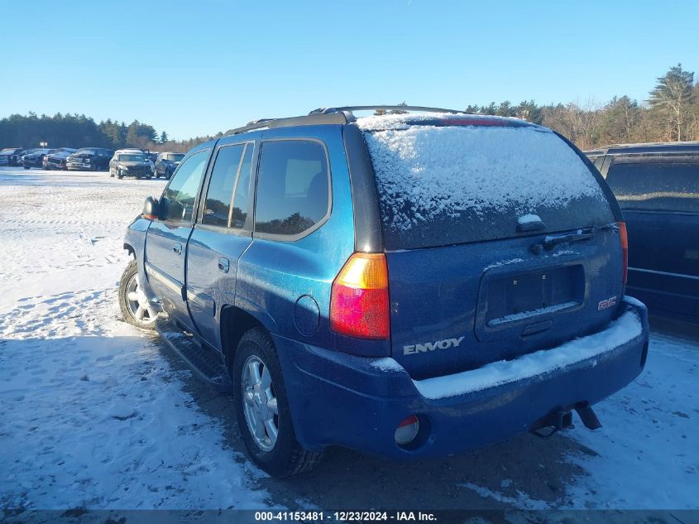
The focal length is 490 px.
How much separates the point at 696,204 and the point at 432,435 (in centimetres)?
401

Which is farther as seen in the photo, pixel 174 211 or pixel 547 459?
pixel 174 211

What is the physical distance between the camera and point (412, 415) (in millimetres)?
2066

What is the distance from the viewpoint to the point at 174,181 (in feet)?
14.8

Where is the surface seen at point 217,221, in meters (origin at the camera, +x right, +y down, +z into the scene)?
(-0.89, -0.27, 3.35)

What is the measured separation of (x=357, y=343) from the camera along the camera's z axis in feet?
6.93

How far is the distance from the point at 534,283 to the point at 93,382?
339 cm

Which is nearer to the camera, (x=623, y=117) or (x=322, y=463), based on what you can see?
(x=322, y=463)

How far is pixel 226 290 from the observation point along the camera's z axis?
9.78 feet

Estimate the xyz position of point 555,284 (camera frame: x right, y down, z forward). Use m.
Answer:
(1.07, 0.12, 2.56)

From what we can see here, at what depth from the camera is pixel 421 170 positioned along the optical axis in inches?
91.0

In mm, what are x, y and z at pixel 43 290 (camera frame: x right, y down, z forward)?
(-3960, 364, 6395)

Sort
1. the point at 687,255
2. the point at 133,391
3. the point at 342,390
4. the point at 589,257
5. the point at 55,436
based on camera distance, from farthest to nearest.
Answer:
the point at 687,255 → the point at 133,391 → the point at 55,436 → the point at 589,257 → the point at 342,390

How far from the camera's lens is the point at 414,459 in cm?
213

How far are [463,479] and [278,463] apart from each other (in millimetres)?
1050

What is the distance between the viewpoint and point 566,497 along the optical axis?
2.63m

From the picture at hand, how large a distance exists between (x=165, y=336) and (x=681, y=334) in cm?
508

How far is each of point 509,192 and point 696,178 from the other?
3.28 m

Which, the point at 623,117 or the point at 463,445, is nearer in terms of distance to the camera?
the point at 463,445

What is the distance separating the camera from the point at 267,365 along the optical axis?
8.52 feet

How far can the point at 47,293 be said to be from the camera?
6.25m

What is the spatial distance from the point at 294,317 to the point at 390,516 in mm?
1135

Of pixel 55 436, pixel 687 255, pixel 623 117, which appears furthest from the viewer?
pixel 623 117
